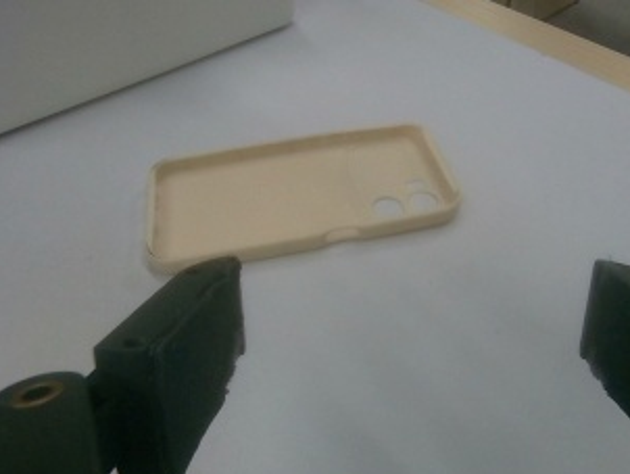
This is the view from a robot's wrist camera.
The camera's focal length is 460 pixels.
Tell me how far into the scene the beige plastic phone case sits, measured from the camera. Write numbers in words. twenty-six centimetres
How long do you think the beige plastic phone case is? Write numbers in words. seventeen centimetres
